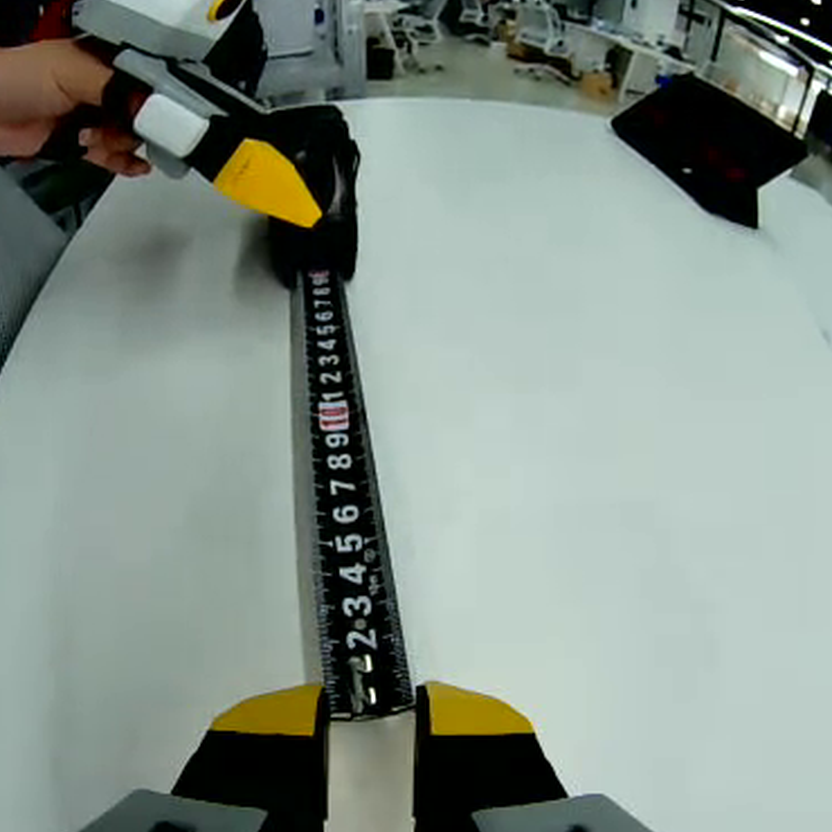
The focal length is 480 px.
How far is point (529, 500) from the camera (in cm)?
17.3
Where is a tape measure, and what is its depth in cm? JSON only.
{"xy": [358, 628], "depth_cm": 12.1}
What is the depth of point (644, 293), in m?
0.247
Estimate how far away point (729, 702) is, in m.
0.123
